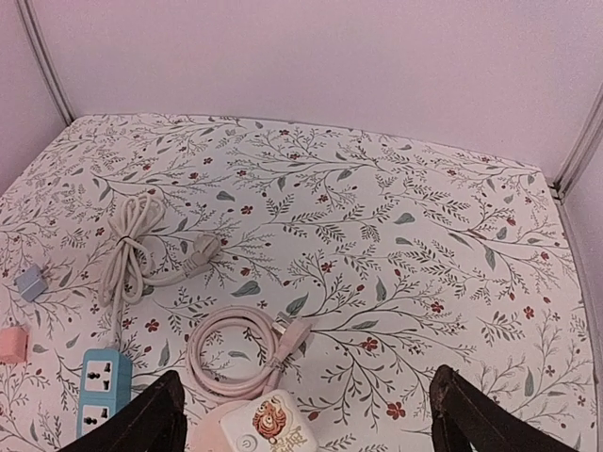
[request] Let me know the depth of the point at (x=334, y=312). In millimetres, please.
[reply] Roughly 339 mm.
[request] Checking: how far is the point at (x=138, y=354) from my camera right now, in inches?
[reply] Roughly 12.1 in.
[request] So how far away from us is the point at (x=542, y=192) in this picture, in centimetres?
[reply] Roughly 45.0 cm.
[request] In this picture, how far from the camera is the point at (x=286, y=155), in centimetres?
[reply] Roughly 51.7 cm.
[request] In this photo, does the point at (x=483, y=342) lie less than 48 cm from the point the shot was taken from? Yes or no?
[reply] Yes.
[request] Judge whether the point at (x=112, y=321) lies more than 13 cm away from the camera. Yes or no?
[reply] Yes.
